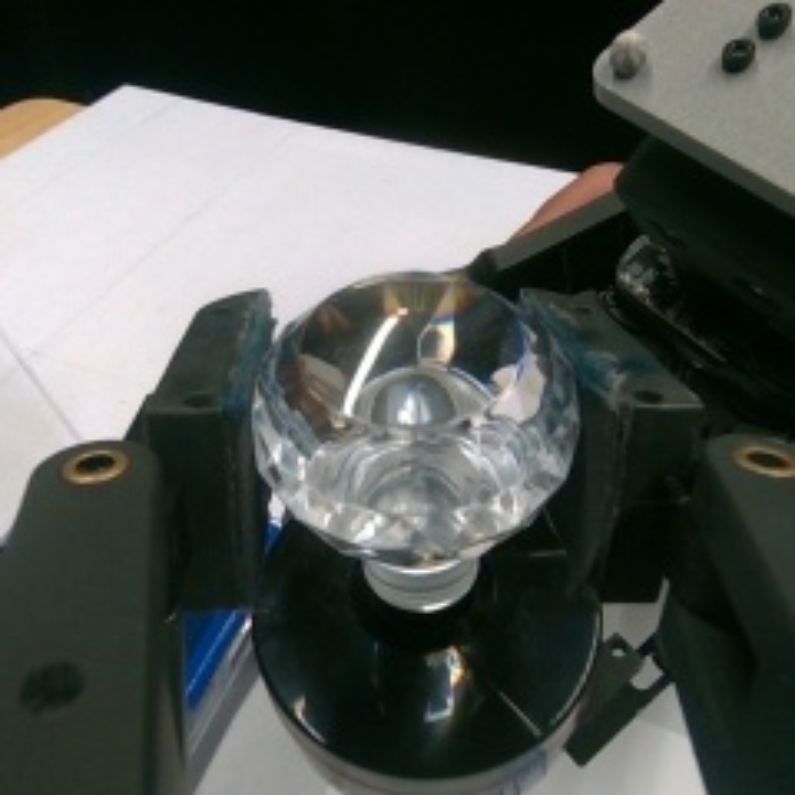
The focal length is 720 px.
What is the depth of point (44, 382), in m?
0.31
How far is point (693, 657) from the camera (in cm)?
7.6
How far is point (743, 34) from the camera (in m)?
0.10
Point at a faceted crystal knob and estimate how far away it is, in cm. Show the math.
Position in the image: (412, 389)
Edge pixels: (304, 319), (526, 523)
Size in pixels = √((526 - 304)² + (523 - 319)²) = 301 px
Real size ≈ 3.9 cm
Distance from the camera = focal length × real size / size in pixels = 720 × 3.9 / 301 = 9.3 cm
